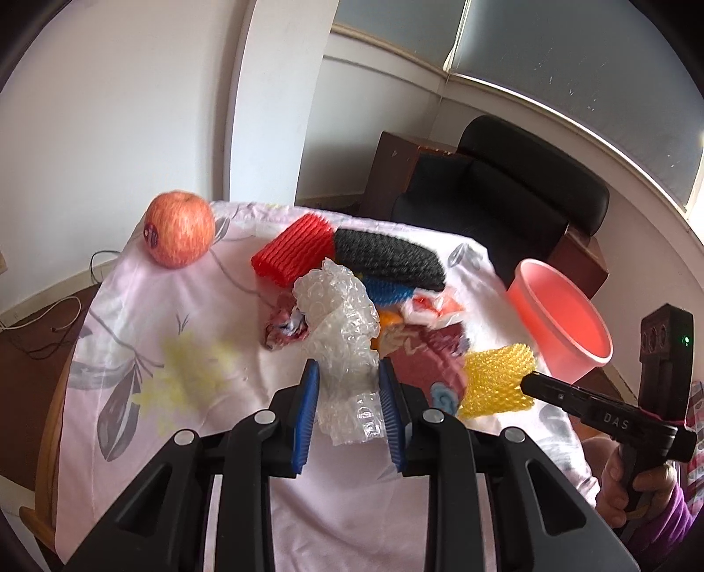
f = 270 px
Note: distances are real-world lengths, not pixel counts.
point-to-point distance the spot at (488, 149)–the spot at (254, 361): 135 centimetres
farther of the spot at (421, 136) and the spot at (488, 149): the spot at (421, 136)
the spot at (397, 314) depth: 24 centimetres
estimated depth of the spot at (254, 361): 20 centimetres
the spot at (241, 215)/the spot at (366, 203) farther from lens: the spot at (366, 203)
